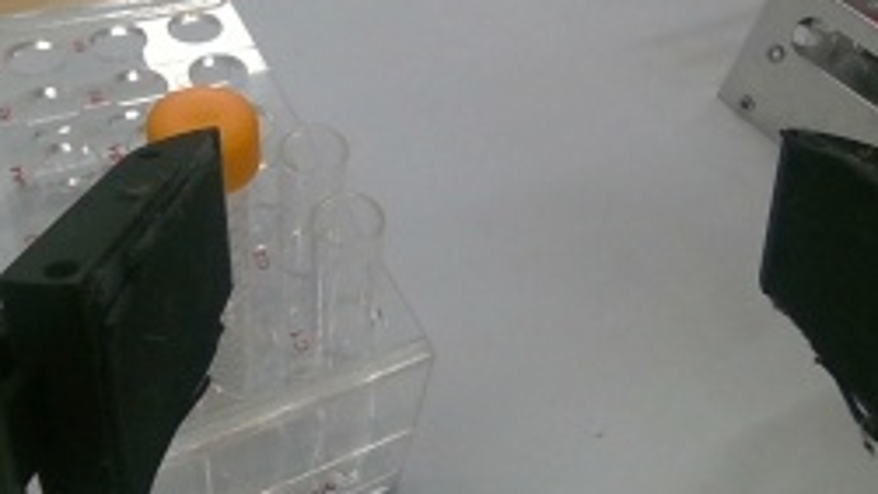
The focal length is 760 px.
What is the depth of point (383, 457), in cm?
19.9
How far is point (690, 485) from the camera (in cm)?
23.2
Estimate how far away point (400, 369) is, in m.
0.17
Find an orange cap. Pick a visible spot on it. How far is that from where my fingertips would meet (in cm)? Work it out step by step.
Where the fingertips would meet: at (486, 178), depth ≈ 11.2 cm
Orange cap: at (201, 106), depth ≈ 14.4 cm
Forward = object depth - fingertip depth = 14.4 - 11.2 = 3.2 cm
Right of the fingertips ≈ -5.1 cm
Down from the fingertips ≈ -1.3 cm
Distance = √(forward² + right² + down²) = √(3.2² + (-5.1)² + (-1.3)²) = 6.2 cm
